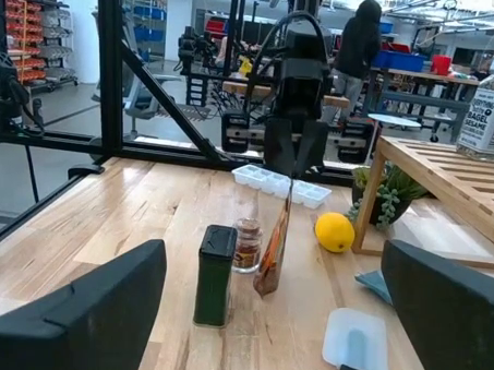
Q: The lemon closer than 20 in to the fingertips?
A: Yep
